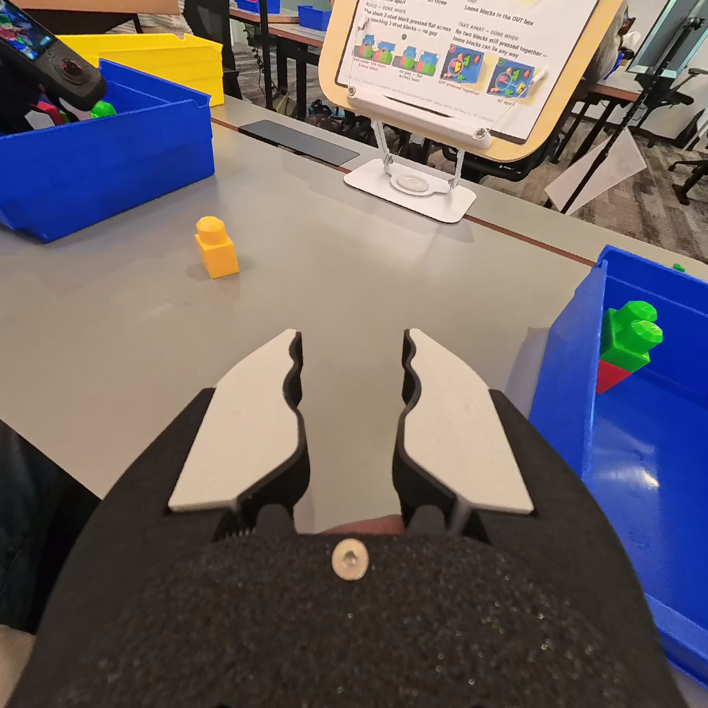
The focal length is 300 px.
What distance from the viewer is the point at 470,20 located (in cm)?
36.7

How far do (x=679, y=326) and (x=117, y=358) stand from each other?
1.779ft

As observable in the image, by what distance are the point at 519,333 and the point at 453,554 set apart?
35.7 cm

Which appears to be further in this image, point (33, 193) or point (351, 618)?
point (33, 193)

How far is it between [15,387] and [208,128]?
0.417m

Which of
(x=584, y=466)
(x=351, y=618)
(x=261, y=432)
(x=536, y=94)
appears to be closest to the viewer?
(x=351, y=618)

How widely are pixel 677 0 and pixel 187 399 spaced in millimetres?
2075

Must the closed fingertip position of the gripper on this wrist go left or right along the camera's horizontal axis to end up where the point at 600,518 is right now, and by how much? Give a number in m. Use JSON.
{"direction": "right", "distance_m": 0.050}

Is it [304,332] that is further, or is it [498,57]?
[498,57]

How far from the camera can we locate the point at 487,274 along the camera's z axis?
42.0 centimetres

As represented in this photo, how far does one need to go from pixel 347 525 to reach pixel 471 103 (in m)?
0.508

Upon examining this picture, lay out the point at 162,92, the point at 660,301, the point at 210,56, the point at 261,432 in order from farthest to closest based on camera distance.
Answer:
the point at 210,56 > the point at 162,92 > the point at 660,301 > the point at 261,432

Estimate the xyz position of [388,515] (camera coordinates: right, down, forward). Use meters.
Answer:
(0.025, 0.115, 0.212)

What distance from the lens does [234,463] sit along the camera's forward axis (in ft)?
0.226

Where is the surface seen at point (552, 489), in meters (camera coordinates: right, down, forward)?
(0.043, 0.029, 0.064)

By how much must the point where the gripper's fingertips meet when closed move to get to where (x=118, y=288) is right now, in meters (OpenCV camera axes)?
(-0.245, -0.059, 0.167)

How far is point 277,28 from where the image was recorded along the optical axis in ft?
6.702

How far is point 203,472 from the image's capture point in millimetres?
67

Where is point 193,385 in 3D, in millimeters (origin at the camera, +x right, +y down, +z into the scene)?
(-137, 27, 254)

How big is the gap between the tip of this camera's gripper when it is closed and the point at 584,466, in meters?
0.129

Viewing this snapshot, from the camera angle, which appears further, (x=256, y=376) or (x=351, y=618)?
(x=256, y=376)

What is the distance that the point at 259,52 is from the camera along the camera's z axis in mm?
3759

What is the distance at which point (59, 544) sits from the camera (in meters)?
0.395

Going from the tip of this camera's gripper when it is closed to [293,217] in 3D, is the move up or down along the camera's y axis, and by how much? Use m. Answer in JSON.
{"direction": "up", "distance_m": 0.196}

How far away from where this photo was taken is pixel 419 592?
0.045m

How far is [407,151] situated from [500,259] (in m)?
1.704

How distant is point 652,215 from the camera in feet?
8.719
